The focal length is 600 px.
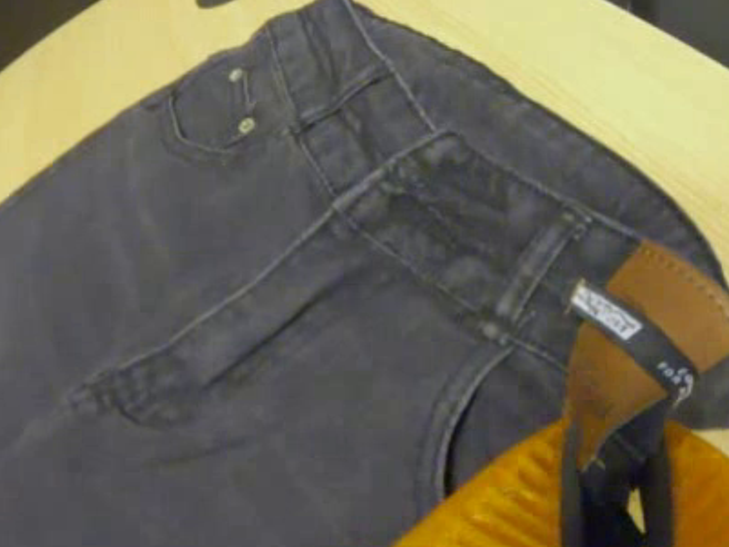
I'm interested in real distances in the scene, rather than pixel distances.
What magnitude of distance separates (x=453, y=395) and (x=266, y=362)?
0.202 ft

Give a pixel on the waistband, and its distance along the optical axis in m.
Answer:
(497, 246), 0.173 m

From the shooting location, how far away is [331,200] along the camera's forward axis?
0.687 feet

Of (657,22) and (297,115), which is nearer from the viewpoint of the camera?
(297,115)

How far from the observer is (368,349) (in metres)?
0.174

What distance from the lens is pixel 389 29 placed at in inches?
10.43

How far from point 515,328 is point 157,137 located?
0.714 ft

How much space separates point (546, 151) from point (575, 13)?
0.116 m

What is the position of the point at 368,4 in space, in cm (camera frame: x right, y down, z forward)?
(-0.9, -16.7, 30.2)

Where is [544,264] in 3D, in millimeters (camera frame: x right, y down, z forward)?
(52, -3, 163)

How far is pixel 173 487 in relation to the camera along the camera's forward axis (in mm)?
175

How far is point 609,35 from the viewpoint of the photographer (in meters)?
0.230

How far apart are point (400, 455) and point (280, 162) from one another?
5.40 inches

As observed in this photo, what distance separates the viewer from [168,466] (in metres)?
0.179

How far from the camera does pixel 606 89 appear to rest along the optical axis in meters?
0.213

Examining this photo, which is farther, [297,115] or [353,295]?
[297,115]

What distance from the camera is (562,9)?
0.249 meters

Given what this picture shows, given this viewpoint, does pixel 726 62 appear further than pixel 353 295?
Yes
